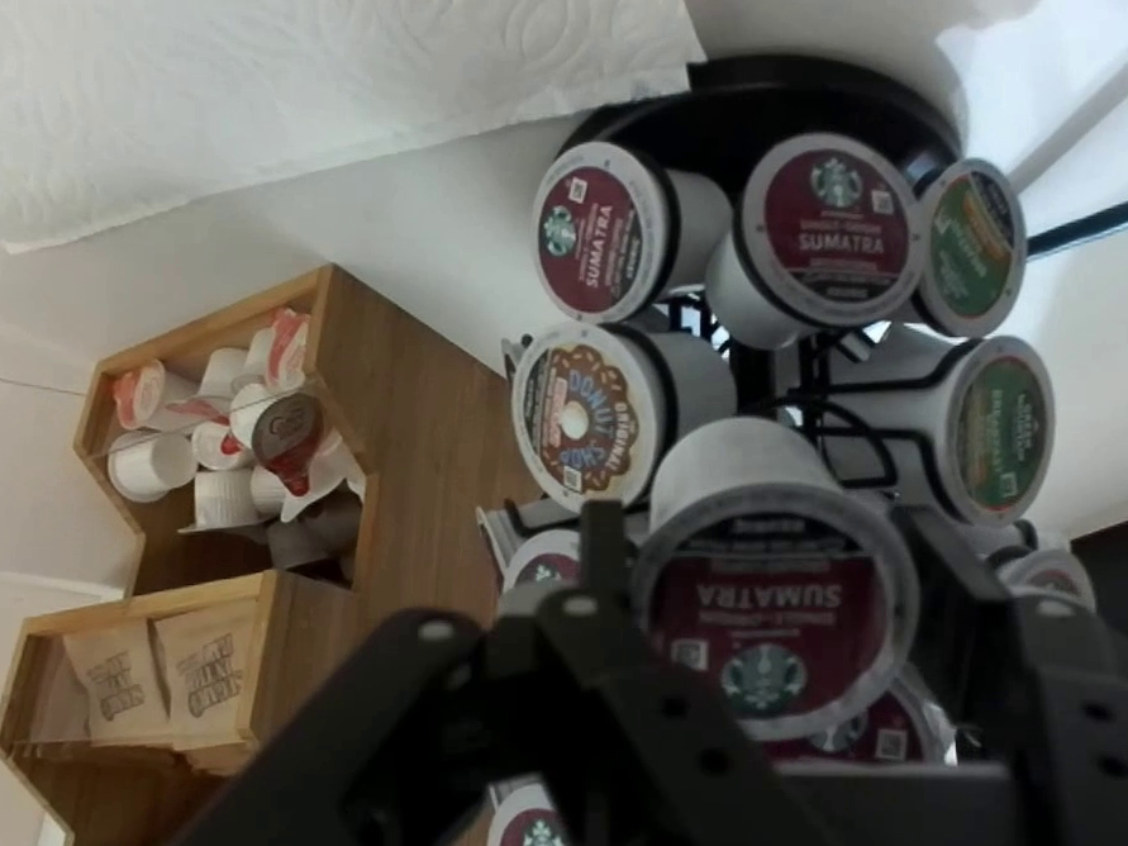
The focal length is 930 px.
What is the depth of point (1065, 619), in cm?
12.2
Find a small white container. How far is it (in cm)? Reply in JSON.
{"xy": [633, 217], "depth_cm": 25.0}
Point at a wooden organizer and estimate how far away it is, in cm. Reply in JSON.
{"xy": [413, 400], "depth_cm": 41.1}
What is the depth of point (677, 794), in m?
0.082
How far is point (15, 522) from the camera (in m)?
0.463
